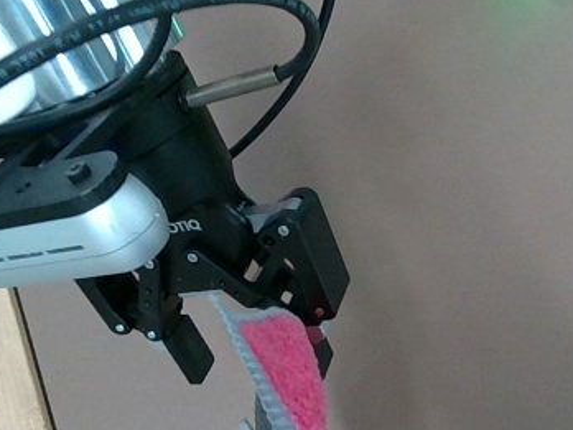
What's the range from the camera to the spot at (400, 140)? Tell me briefly.
=> Estimated at 68.9 centimeters.
Which object lies further away from the lens, the spot at (493, 359) or the spot at (379, 160)? Answer in a sentence.
=> That would be the spot at (379, 160).
From where the camera is, is the spot at (405, 78) the more distant one compared to the spot at (58, 369)?
=> Yep.
So how far away from us is the spot at (58, 356) in this picture? Answer in a sentence.
=> It's about 60.9 centimeters away.
Quick one: depth of the spot at (544, 216)? Answer in a sentence.
=> It's 64.3 centimeters away.
